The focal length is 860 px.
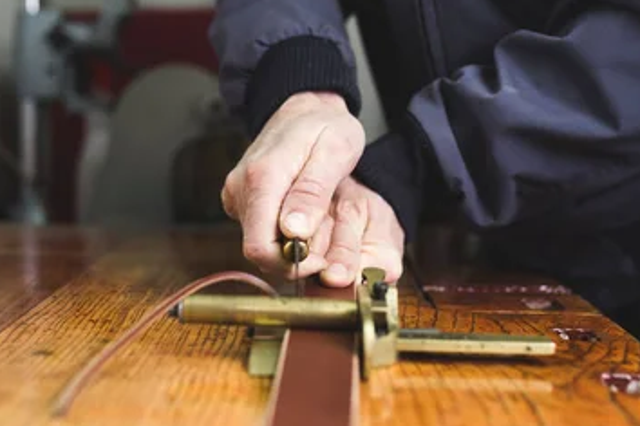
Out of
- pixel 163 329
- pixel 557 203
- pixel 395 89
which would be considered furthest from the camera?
pixel 395 89

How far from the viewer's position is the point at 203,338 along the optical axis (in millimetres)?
584

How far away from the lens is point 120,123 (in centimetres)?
136

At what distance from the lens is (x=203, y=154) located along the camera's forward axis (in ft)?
4.07

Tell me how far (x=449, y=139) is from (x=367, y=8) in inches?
14.4

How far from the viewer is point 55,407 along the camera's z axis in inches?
17.5

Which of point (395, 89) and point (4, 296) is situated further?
point (395, 89)

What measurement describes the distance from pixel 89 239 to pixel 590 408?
26.9 inches

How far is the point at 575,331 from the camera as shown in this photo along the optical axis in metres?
0.63

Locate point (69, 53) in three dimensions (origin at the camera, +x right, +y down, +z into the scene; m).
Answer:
(-0.42, -0.27, 1.42)

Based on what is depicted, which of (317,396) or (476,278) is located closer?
(317,396)

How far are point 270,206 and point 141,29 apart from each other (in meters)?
1.17

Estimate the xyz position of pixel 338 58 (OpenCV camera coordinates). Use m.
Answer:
(0.02, -0.14, 0.79)

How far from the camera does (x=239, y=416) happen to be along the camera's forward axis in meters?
0.45

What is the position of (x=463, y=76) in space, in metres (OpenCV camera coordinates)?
(0.12, -0.11, 0.70)

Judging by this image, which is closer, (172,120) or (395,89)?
(395,89)

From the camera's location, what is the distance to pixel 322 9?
33.5 inches

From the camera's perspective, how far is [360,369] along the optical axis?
1.69 feet

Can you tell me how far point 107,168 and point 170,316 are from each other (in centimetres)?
79

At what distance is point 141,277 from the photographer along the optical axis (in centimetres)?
79

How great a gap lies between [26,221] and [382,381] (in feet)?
3.55

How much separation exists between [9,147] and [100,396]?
1.25 m

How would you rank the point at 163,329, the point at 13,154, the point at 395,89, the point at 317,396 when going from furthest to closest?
the point at 13,154 > the point at 395,89 > the point at 163,329 > the point at 317,396
